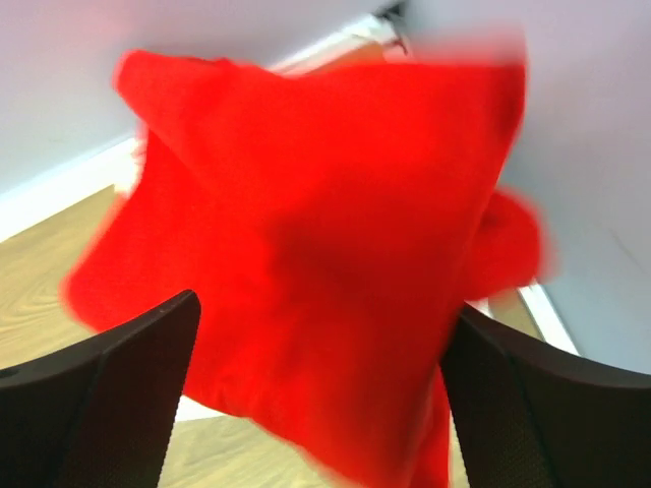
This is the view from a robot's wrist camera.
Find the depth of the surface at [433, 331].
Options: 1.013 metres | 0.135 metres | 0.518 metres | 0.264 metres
0.135 metres
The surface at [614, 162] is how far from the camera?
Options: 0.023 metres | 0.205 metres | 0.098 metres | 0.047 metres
0.205 metres
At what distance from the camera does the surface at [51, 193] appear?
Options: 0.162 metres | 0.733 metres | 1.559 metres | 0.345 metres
0.345 metres
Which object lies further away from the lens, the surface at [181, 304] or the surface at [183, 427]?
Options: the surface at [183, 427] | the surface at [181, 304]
the surface at [183, 427]
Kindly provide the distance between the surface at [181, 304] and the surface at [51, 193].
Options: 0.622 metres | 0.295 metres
0.295 metres
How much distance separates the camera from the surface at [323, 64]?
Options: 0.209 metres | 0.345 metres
0.345 metres
